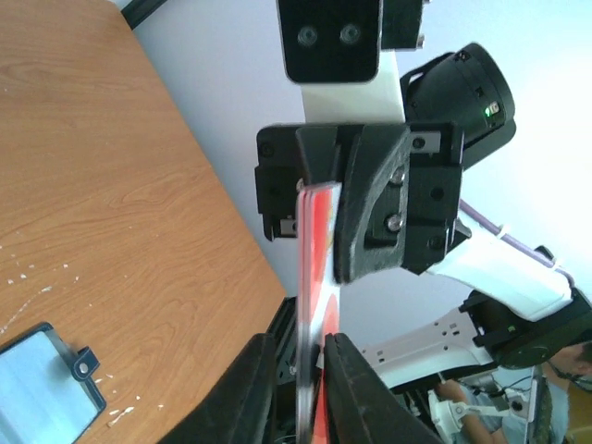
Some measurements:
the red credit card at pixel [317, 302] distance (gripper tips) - 20 mm.
